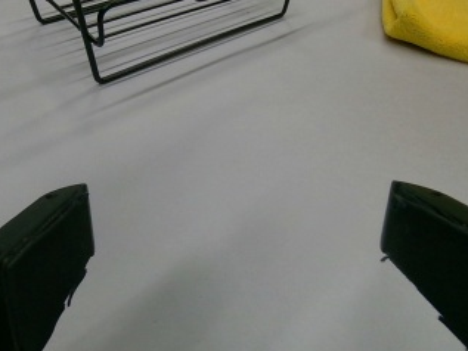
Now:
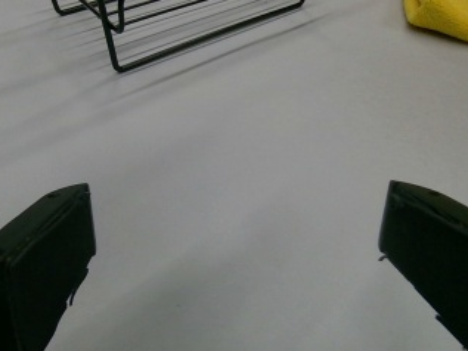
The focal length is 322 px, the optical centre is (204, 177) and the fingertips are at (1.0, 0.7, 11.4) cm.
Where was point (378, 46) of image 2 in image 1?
[357, 57]
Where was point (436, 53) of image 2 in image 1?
[411, 65]
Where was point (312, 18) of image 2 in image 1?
[293, 29]
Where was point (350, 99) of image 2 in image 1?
[330, 110]
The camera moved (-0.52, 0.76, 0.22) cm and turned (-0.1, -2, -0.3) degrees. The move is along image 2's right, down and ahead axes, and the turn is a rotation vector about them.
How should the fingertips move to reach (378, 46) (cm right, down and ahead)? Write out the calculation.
Same point in image 1: (357, 57)
Lens distortion: small
Without the rotation = (357, 57) rotated by (0.1, 2, 0.3) degrees = (372, 55)
Shift in y = 55 - 46 = 9 px, too small to triangulate
Depth: about 26.3 cm
Right of the camera: about 14.4 cm
Down from the camera: about -10.9 cm
From the fingertips = (right, down, depth) - fingertips = (14.4, -10.9, 26.3) - (1.0, 0.7, 11.4) = (13.4, -11.6, 14.9) cm
Would closing now pinch that exact spot? no
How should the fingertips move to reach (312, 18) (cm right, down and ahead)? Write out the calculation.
Same point in image 1: (293, 29)
Lens distortion: small
Without the rotation = (293, 29) rotated by (0.1, 2, 0.3) degrees = (306, 27)
Shift in y = 27 - 18 = 9 px, too small to triangulate
Depth: about 29.1 cm
Right of the camera: about 9.9 cm
Down from the camera: about -14.5 cm
From the fingertips = (right, down, depth) - fingertips = (9.9, -14.5, 29.1) - (1.0, 0.7, 11.4) = (8.9, -15.2, 17.7) cm
Would closing now pinch that exact spot? no
